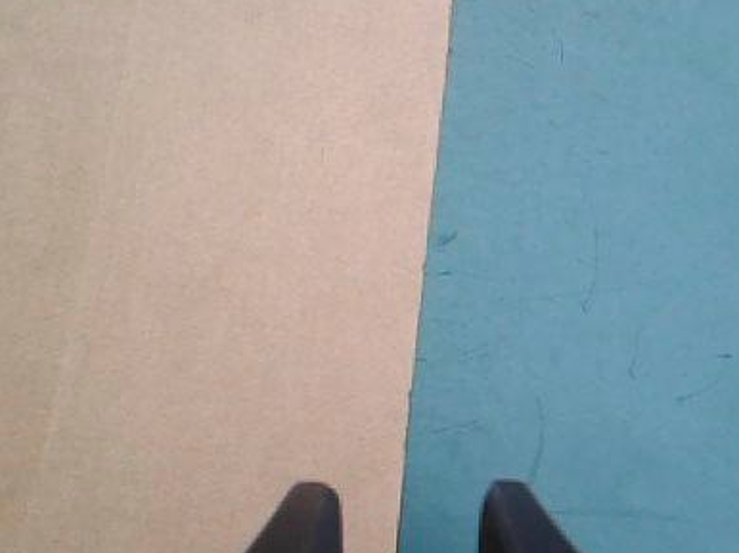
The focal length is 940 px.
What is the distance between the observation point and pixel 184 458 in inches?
10.65

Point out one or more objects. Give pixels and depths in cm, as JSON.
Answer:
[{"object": "box", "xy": [73, 232], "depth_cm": 28.9}]

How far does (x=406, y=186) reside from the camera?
0.957ft

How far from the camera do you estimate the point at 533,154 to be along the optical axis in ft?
0.965

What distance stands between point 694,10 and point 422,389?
0.497ft

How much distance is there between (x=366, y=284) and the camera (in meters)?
0.284

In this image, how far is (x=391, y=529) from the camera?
0.265 metres

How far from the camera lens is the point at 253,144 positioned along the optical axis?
0.971 feet

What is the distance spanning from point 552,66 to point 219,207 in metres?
0.114

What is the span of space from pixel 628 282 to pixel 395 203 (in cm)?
7.4

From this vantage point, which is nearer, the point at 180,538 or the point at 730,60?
the point at 180,538

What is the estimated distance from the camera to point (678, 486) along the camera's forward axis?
10.51 inches

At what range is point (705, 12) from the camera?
12.04 inches

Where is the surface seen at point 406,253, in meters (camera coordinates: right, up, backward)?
(0.011, 0.007, -0.286)

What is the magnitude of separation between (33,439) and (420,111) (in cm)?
15.1

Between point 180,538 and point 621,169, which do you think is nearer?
point 180,538

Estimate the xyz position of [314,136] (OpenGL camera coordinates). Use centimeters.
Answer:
(-1.7, 4.4, -29.6)
